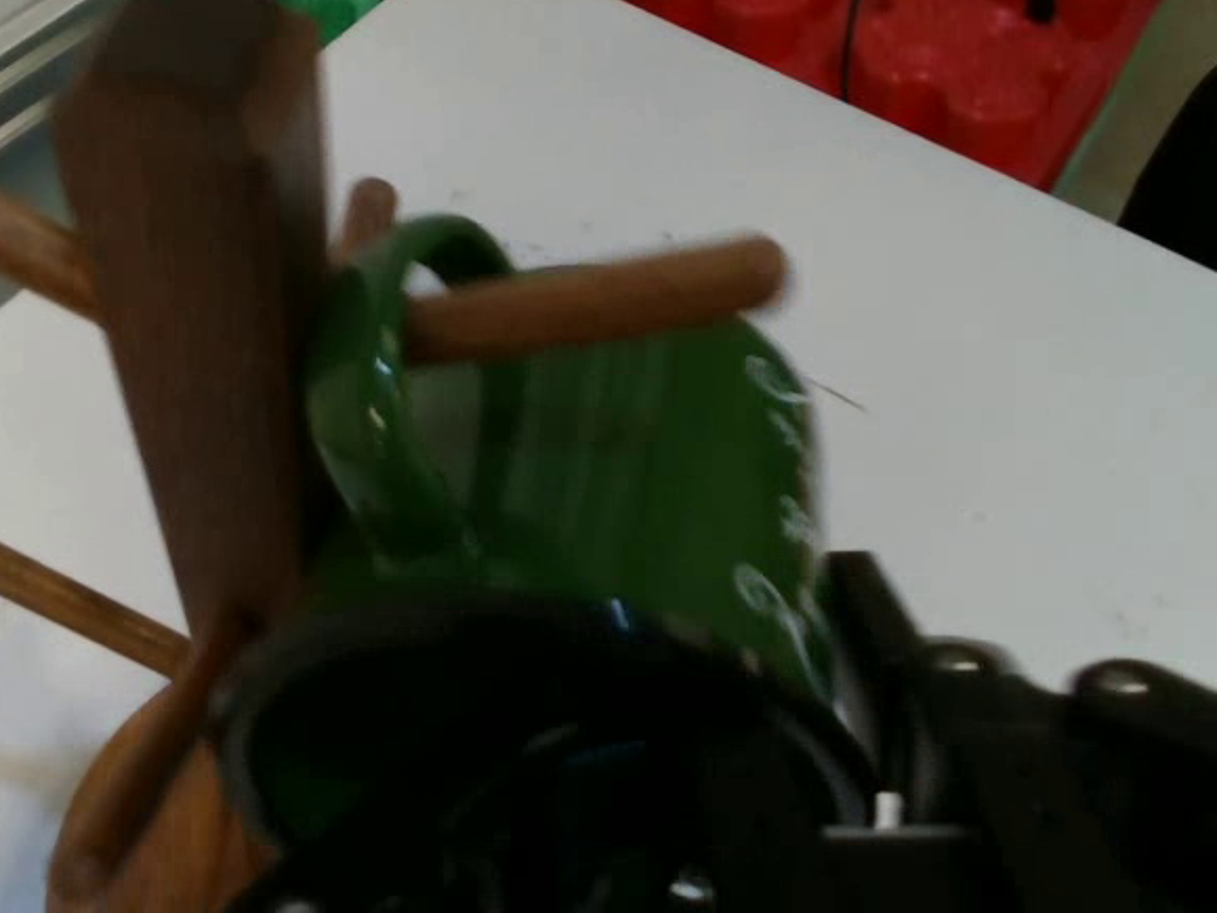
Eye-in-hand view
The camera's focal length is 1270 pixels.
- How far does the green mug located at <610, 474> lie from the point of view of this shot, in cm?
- Measured from the camera, the green mug located at <610, 474> is 16.8cm away.
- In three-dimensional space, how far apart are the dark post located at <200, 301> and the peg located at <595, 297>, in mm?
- In the real scene, the dark post located at <200, 301> and the peg located at <595, 297> are separated by 47mm, point to point.
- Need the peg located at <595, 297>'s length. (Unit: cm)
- The maximum extent of the peg located at <595, 297> is roughly 4.8cm.
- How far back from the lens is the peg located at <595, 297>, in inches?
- The peg located at <595, 297> sits 6.0in from the camera.
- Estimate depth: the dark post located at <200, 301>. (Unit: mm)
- In camera coordinates, the dark post located at <200, 301> has a depth of 151mm.
